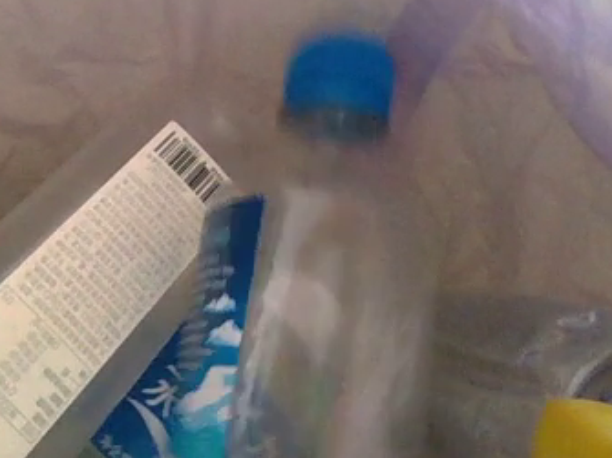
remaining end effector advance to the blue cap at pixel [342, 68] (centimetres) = 11.6
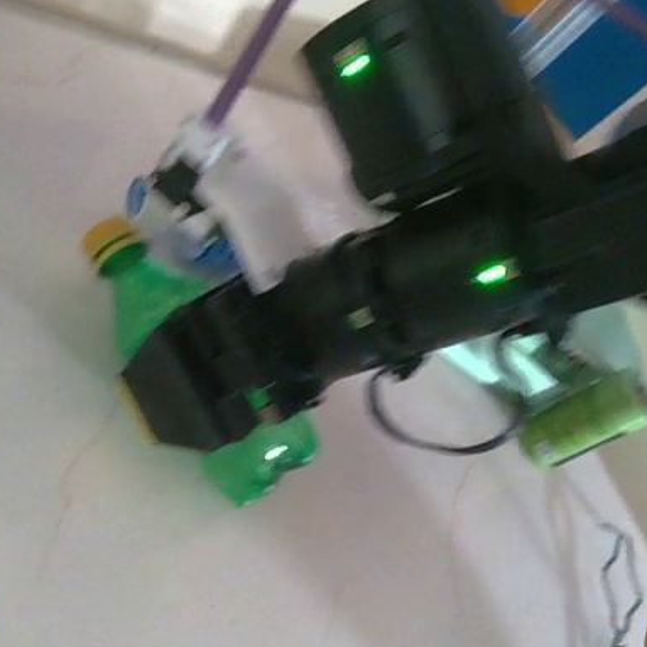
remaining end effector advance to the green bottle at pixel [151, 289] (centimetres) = 26.6
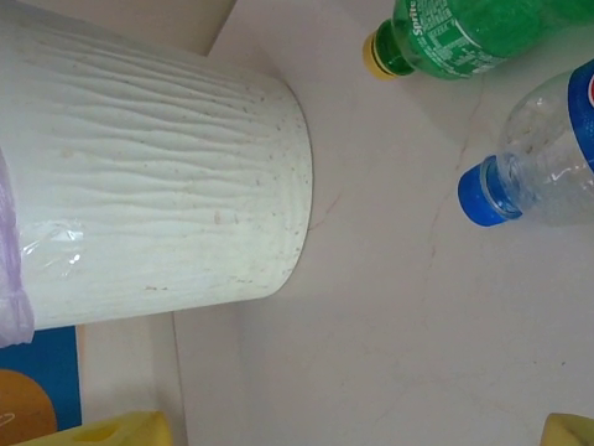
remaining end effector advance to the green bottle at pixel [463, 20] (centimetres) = 16.5
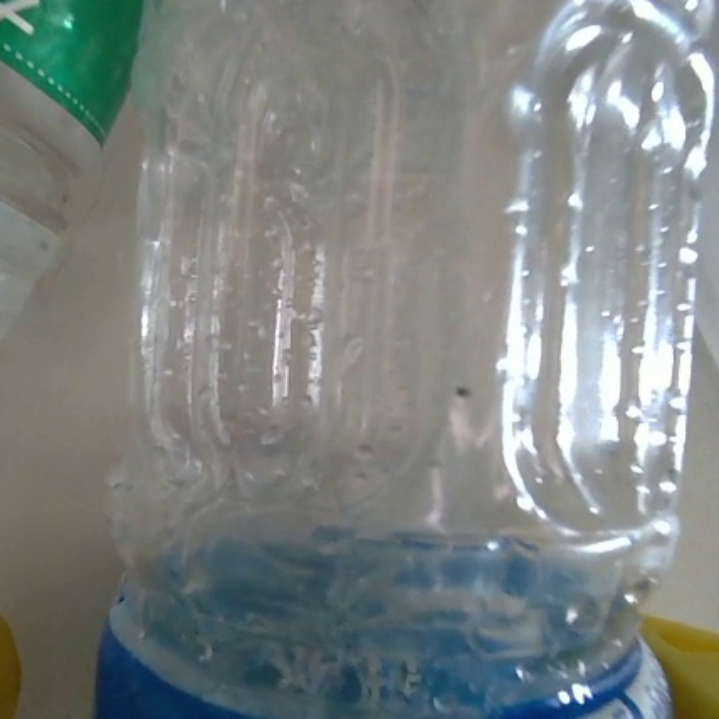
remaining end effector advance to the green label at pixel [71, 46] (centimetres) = 1.1
